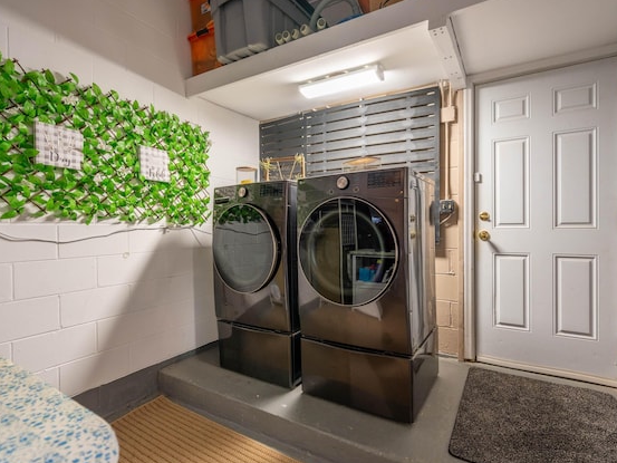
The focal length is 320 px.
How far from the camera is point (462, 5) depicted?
5.13 feet

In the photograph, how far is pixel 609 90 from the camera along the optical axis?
1.99 m

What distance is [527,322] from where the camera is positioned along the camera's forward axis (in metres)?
2.22

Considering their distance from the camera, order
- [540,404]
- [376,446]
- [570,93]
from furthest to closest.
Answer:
1. [570,93]
2. [540,404]
3. [376,446]

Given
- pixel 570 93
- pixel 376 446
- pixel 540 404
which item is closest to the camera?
pixel 376 446

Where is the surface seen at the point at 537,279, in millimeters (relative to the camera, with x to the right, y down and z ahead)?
(1548, 325, 2188)

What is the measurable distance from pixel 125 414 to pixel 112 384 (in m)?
0.22

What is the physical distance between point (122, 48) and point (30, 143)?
89 centimetres

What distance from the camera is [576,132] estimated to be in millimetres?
2072

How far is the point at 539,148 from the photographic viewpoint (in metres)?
2.17

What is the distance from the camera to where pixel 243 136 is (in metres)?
3.04

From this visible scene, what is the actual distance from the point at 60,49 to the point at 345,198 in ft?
5.82

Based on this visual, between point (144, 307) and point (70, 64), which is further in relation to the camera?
point (144, 307)

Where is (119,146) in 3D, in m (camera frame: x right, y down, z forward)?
(-1.17, -0.53, 1.98)

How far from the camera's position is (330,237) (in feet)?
5.83

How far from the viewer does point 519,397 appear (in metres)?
1.85

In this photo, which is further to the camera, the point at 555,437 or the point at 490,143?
the point at 490,143

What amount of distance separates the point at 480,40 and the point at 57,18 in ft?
7.85

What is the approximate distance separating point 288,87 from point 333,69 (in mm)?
417

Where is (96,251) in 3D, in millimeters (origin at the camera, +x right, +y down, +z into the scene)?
(-1269, 120, 1910)

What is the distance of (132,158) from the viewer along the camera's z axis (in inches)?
80.7

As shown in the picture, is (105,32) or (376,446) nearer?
(376,446)

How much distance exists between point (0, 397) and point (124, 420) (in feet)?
5.91
